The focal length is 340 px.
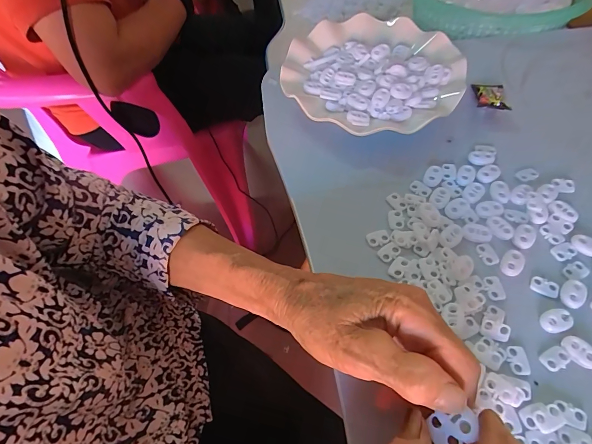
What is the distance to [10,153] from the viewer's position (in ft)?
0.752

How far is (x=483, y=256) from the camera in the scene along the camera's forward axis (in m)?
0.266

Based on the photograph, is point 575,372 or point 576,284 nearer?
point 575,372

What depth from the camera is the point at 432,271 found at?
258 mm

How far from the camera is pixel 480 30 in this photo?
43.3cm

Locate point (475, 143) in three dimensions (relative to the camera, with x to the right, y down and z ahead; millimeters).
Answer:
(170, -74, 327)

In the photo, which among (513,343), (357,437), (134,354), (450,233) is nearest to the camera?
(357,437)

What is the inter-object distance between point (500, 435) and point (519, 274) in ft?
0.468

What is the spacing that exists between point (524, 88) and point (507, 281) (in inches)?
9.28

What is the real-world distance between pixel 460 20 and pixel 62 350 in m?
0.535

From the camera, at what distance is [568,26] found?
0.426 metres

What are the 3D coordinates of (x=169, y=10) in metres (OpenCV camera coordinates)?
(-0.231, -0.385, 0.638)

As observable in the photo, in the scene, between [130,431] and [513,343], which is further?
[130,431]

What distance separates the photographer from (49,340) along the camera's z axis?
217 mm

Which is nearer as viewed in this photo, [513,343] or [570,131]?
[513,343]

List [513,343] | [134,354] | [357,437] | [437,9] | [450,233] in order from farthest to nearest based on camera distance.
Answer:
[437,9] → [134,354] → [450,233] → [513,343] → [357,437]

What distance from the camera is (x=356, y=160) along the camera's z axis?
1.043 ft

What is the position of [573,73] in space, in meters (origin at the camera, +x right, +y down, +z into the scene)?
(0.300, -0.160, 0.372)

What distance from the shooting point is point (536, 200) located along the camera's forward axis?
0.285 m

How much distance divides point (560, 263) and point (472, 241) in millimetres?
64

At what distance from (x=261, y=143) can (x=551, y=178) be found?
109.2 centimetres

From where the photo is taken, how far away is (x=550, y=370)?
219mm

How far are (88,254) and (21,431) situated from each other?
13.1 cm
